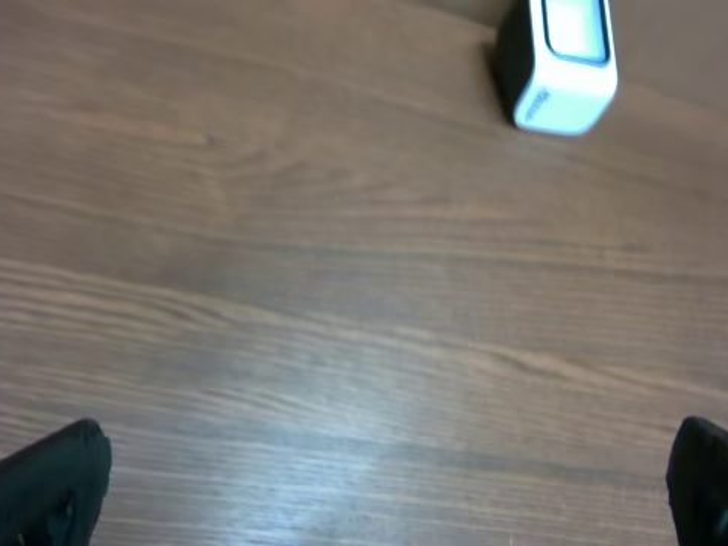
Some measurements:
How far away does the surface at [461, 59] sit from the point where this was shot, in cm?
Around 48.3 cm.
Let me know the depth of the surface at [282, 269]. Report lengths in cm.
Around 31.4 cm.
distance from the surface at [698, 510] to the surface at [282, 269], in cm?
Around 25.8 cm.
